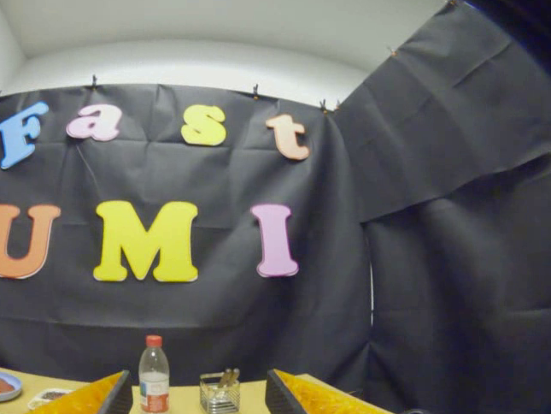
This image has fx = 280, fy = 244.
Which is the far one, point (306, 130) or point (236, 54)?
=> point (236, 54)
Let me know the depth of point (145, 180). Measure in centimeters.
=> approximately 93 centimeters
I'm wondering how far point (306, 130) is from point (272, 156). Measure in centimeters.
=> approximately 30 centimeters
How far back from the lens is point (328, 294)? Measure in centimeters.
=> approximately 103 centimeters
